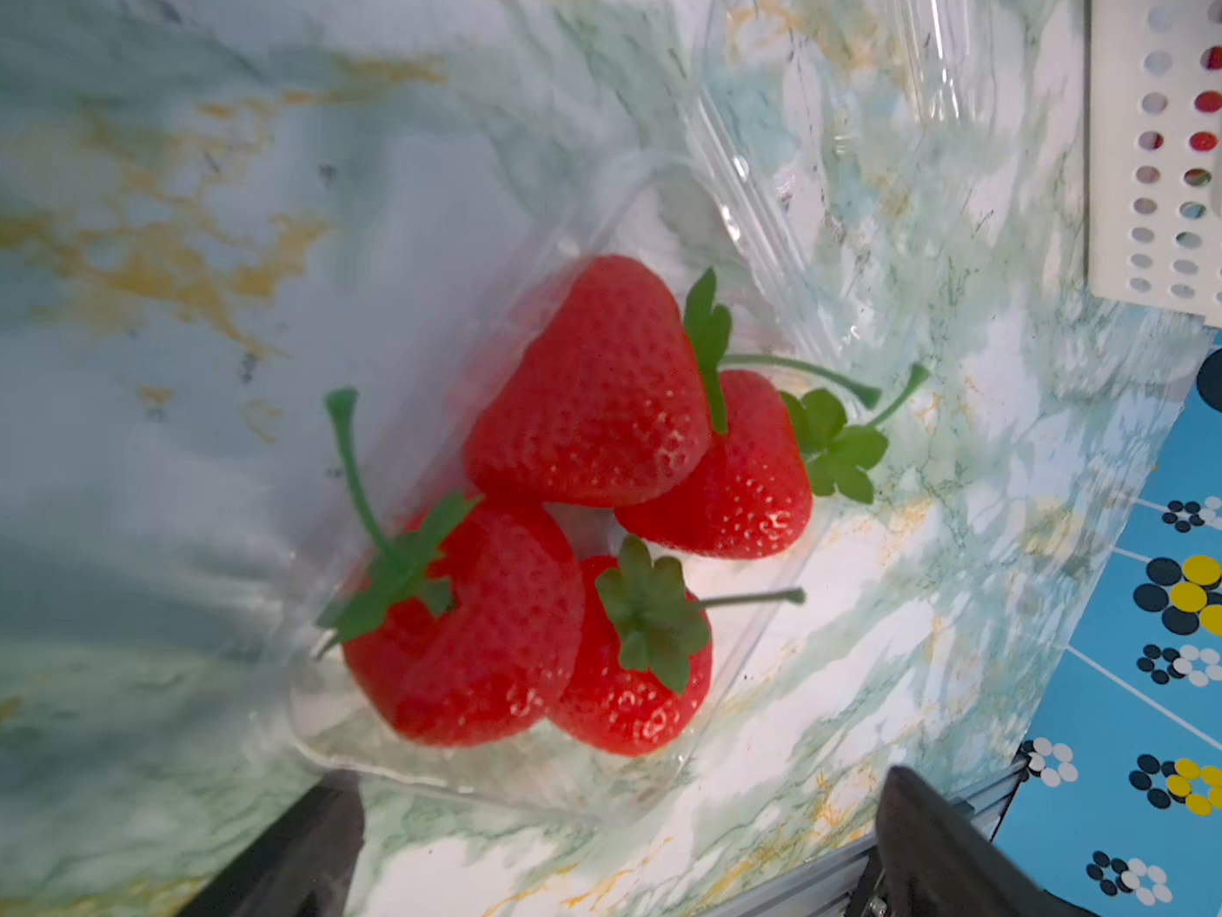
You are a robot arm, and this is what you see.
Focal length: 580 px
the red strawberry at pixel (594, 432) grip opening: 35 mm
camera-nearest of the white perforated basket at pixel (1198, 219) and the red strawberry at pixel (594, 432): The red strawberry
